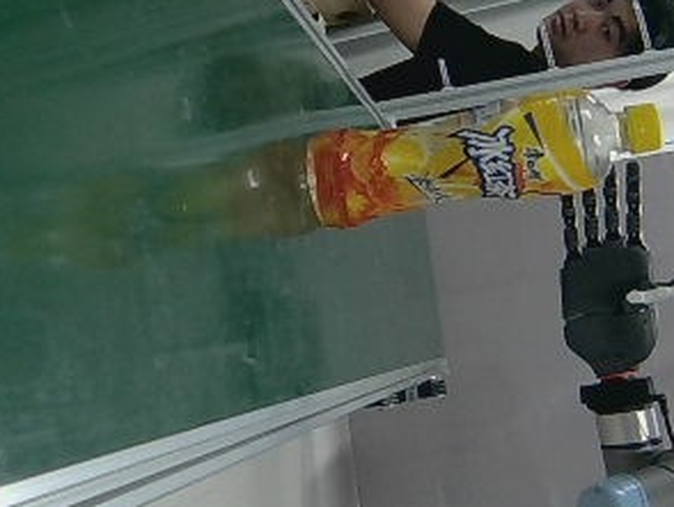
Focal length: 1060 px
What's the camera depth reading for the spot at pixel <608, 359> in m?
1.3
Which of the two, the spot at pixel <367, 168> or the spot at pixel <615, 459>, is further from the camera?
spot at pixel <615, 459>
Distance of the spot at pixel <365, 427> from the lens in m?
1.7
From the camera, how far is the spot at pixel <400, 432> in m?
1.7
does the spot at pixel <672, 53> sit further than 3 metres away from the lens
No
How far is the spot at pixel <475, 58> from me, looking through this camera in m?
1.9
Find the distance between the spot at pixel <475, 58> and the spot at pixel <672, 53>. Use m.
0.3
